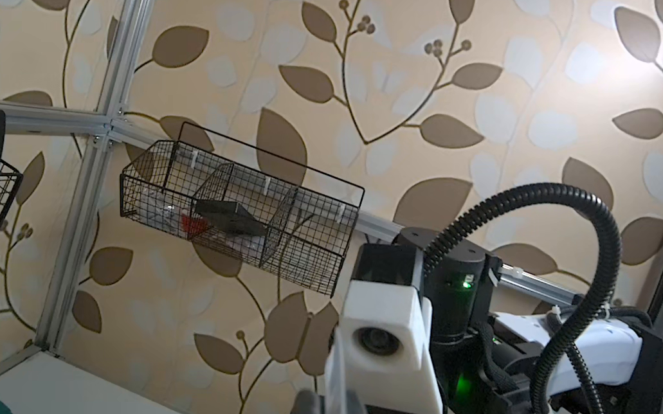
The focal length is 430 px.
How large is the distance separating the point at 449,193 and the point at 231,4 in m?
0.513

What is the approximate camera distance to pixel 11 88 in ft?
1.938

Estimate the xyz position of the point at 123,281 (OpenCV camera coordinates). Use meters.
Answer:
(-0.414, 0.134, 0.865)

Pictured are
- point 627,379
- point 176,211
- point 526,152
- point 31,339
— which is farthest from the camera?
point 31,339

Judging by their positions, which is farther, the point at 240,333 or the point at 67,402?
the point at 240,333

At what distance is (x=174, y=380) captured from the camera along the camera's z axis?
0.877 meters

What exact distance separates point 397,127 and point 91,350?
73.5cm

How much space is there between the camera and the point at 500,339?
375 mm

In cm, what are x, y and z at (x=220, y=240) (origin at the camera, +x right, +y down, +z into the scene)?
(-18.6, 4.9, 72.3)

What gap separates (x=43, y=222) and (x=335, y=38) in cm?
60.2

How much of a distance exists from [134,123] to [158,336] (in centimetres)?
39.5

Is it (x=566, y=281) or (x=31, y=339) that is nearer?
(x=566, y=281)

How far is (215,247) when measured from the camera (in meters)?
0.722

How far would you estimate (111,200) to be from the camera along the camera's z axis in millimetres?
845

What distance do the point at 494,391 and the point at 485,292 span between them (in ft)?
0.215

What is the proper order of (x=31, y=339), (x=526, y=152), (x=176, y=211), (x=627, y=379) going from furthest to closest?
1. (x=31, y=339)
2. (x=526, y=152)
3. (x=176, y=211)
4. (x=627, y=379)

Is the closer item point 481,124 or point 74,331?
point 481,124

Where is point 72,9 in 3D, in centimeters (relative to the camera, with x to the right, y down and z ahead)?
(-40.5, -29.1, 64.7)

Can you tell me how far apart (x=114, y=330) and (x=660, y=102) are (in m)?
1.077

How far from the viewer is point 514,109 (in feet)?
2.430

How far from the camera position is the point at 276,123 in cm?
78.5

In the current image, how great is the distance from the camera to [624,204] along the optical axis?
0.746 meters

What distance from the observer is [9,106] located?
58.1 cm
